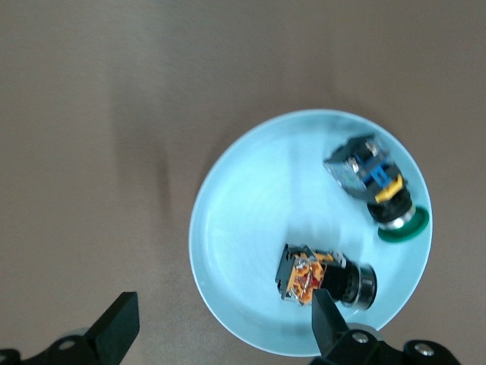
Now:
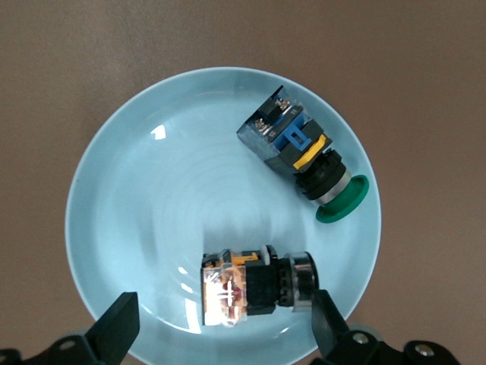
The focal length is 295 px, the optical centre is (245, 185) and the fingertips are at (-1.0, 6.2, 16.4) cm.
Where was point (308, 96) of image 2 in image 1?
[388, 140]
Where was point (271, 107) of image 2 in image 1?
[363, 150]
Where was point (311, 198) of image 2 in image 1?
[379, 221]
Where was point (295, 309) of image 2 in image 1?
[351, 305]
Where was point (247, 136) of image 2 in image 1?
[335, 167]
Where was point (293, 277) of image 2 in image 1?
[359, 283]
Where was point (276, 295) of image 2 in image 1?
[342, 291]
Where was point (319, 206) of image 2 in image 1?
[381, 227]
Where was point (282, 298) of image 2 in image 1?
[345, 295]
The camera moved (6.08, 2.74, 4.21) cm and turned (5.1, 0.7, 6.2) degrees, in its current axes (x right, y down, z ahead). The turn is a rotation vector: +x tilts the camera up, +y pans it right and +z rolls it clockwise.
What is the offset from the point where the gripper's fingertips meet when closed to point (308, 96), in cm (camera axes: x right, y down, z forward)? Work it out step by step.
Same point in image 1: (388, 140)
Lens distortion: small
With the camera's turn undone = (388, 140) rotated by (-5.1, -0.7, -6.2) degrees = (378, 152)
Disparity in x = 378 - 308 = 70 px
Pixels from centre = 378 - 245 = 133 px
Depth = (focal length * move right - pixels from centre * move ahead) / disparity = (295 * 6.08 - 133 * 4.21) / 70 = (1793.6 - 559.93) / 70 = 1233.67 / 70 = 17.6 cm
Right of the camera = (x - centre x) * depth / focal length = (308 - 245) * 17.6 / 295 = 3.8 cm
Down from the camera = (y - centre y) * depth / focal length = (96 - 185) * 17.6 / 295 = -5.3 cm
From the fingertips = (right, down, depth) - fingertips = (3.8, -5.3, 17.6) - (-1.0, 6.2, 16.4) = (4.8, -11.5, 1.2) cm
Would the fingertips close on that exact spot? no
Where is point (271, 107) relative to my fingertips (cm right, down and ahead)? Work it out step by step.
Same point in image 1: (363, 150)
Lens distortion: small
With the camera's turn undone = (363, 150) rotated by (-5.1, -0.7, -6.2) degrees = (355, 164)
Disparity in x = 355 - 271 = 84 px
Pixels from centre = 355 - 245 = 110 px
Depth = (focal length * move right - pixels from centre * move ahead) / disparity = (295 * 6.08 - 110 * 4.21) / 84 = (1793.6 - 463.1) / 84 = 1330.5 / 84 = 15.8 cm
Right of the camera = (x - centre x) * depth / focal length = (271 - 245) * 15.8 / 295 = 1.4 cm
Down from the camera = (y - centre y) * depth / focal length = (107 - 185) * 15.8 / 295 = -4.2 cm
From the fingertips = (right, down, depth) - fingertips = (1.4, -4.2, 15.8) - (-1.0, 6.2, 16.4) = (2.4, -10.4, -0.6) cm
Would the fingertips close on that exact spot? no
